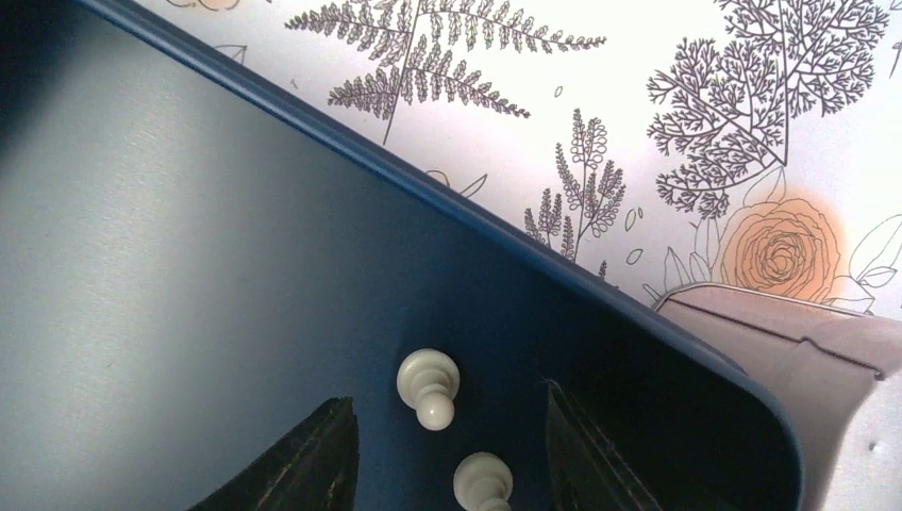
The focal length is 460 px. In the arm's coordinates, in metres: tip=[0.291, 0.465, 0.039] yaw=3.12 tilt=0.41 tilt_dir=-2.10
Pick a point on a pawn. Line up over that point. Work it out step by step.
Pawn: at (428, 385)
Going straight down, the gripper lands at: (459, 415)
Gap right in the image ≈ -0.005 m
Gap up in the image ≈ 0.004 m
Image right, in the arm's axes = (cos(yaw), sin(yaw)) = (cos(3.12), sin(3.12)) = (-1.000, 0.022)
Image up, in the arm's axes = (-sin(yaw), cos(yaw)) = (-0.022, -1.000)
Move = gap right · image right + gap up · image up = -0.005 · (-1.000, 0.022) + 0.004 · (-0.022, -1.000) = (0.005, -0.004) m
Target = tip + move = (0.291, 0.465) + (0.005, -0.004) = (0.296, 0.461) m
Length of the move = √(0.005² + (-0.004)²) = 0.006 m
Lined up already (within 0.02 m)? 0.006 < 0.02, so yes
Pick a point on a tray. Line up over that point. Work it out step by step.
Tray: at (212, 213)
Going straight down, the gripper lands at: (459, 415)
Gap right in the image ≈ -0.055 m
Gap up in the image ≈ 0.045 m
Image right, in the arm's axes = (cos(yaw), sin(yaw)) = (cos(3.12), sin(3.12)) = (-1.000, 0.022)
Image up, in the arm's axes = (-sin(yaw), cos(yaw)) = (-0.022, -1.000)
Move = gap right · image right + gap up · image up = -0.055 · (-1.000, 0.022) + 0.045 · (-0.022, -1.000) = (0.054, -0.046) m
Target = tip + move = (0.291, 0.465) + (0.054, -0.046) = (0.345, 0.419) m
Length of the move = √(0.054² + (-0.046)²) = 0.071 m
Lined up already (within 0.02 m)? 0.071 ≥ 0.02, so no
